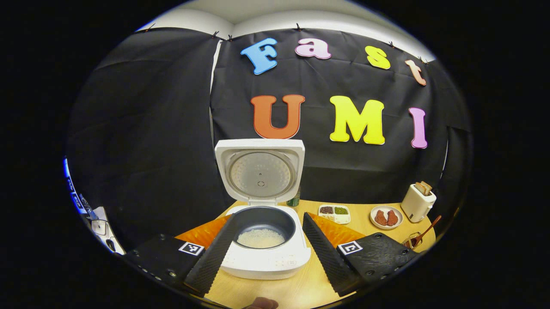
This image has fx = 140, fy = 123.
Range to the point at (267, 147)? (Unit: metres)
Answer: About 0.302 m.
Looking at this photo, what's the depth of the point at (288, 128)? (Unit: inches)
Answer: Approximately 28.8 in.
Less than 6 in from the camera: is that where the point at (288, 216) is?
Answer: no
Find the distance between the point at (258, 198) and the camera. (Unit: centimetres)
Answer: It's roughly 40.6 cm from the lens.
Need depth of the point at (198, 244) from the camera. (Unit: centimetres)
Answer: I'd estimate 7.1 cm.
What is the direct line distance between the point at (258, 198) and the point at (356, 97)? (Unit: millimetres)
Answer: ~753 mm
